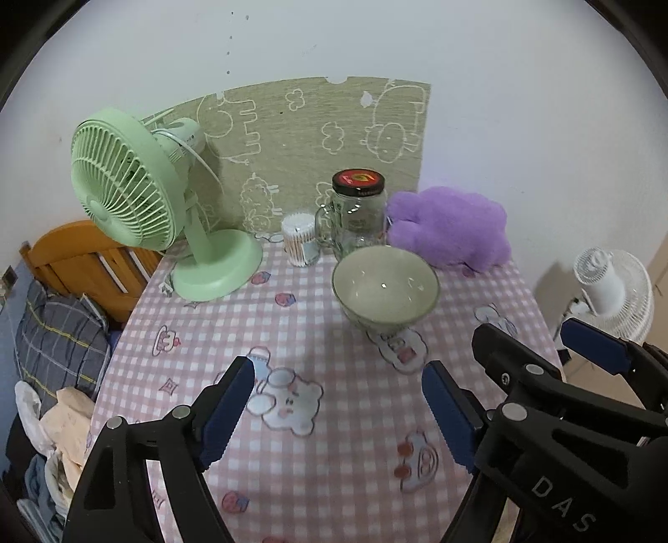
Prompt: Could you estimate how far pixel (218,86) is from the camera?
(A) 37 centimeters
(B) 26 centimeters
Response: (B) 26 centimeters

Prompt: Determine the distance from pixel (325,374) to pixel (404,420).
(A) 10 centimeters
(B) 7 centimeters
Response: (A) 10 centimeters

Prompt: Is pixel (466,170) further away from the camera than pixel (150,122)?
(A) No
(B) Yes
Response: (B) Yes

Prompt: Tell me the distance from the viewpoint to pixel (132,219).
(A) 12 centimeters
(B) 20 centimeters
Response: (B) 20 centimeters

